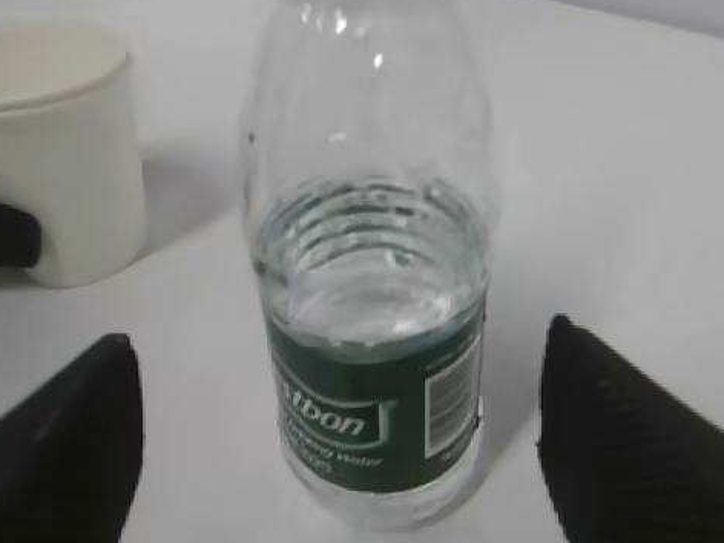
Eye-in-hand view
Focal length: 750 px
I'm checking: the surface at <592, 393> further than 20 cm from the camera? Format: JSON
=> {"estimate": false}
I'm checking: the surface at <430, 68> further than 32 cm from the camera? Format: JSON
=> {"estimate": true}
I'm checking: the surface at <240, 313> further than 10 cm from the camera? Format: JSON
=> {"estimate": true}
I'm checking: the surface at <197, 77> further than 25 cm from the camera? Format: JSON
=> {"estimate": true}
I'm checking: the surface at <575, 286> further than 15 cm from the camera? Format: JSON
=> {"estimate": true}
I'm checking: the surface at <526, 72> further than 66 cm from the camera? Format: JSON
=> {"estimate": false}
